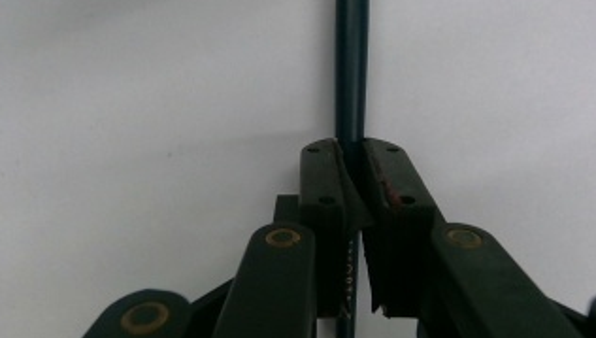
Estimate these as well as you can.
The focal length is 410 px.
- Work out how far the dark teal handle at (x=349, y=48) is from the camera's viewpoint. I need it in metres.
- around 0.096 metres
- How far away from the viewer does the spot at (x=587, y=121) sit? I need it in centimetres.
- around 10.9 centimetres
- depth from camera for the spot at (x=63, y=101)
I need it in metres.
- around 0.108 metres
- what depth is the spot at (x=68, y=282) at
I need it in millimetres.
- around 116 millimetres
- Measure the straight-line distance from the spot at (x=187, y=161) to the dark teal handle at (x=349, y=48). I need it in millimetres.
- around 52 millimetres
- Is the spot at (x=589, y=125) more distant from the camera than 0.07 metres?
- yes
